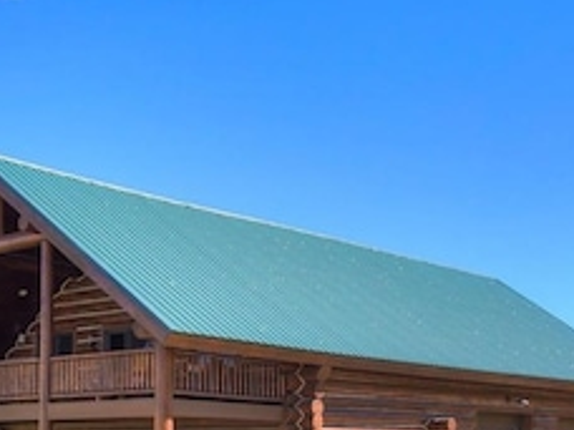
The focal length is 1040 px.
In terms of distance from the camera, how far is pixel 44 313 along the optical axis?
66.0 ft

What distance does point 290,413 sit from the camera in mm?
20609

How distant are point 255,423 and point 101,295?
4.67m

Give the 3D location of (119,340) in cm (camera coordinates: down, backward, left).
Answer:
(282, -2316, 372)

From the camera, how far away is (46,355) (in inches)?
803

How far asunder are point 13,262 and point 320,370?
7.71 meters

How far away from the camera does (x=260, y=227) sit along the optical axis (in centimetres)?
2738

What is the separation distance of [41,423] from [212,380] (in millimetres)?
3727

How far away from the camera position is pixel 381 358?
68.3 feet

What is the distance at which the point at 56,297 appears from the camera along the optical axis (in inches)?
965

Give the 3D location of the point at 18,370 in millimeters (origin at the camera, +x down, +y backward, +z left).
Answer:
(3231, -21408, 5524)

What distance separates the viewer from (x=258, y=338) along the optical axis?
61.9ft

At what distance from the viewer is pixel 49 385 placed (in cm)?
2037

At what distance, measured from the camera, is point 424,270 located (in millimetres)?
31358

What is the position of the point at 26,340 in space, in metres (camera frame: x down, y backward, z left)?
(3.22, -26.44, 6.61)
